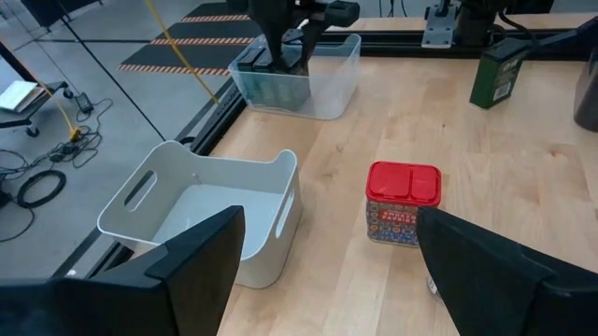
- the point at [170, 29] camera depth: 3359 mm.
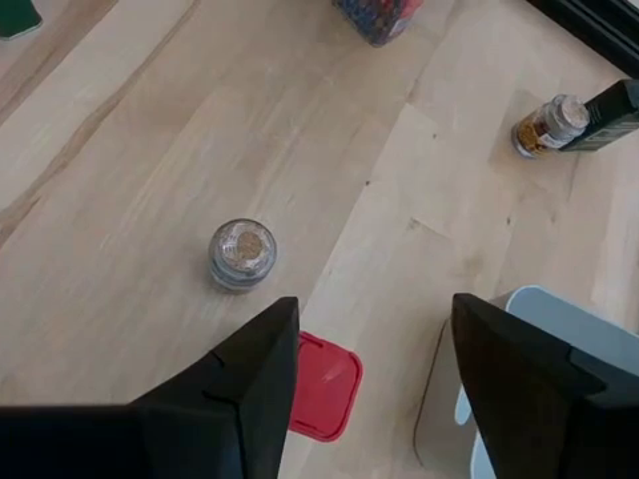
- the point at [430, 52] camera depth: 408 mm.
